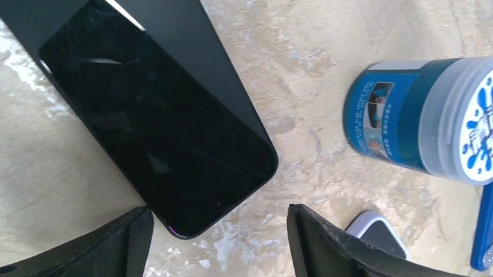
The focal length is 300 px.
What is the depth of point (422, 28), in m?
0.204
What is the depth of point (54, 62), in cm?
11.5
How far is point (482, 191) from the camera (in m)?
0.295
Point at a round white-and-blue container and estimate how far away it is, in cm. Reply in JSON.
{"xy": [433, 111], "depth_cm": 14.0}
